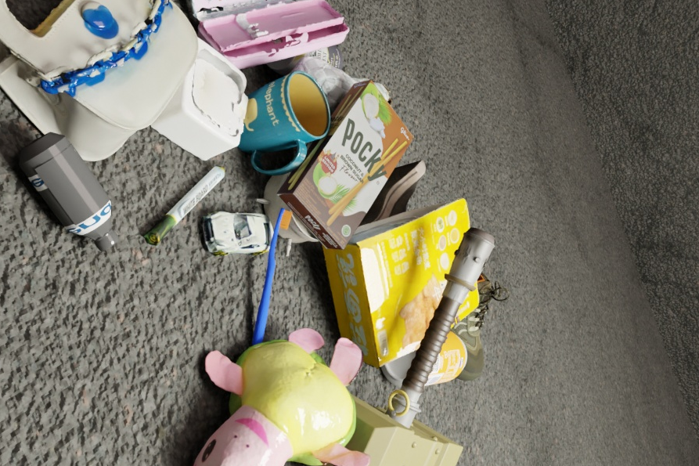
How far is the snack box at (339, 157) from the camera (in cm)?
87.5
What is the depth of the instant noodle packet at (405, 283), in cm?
94.6
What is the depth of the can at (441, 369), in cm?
103.1
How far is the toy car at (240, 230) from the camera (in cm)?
80.7
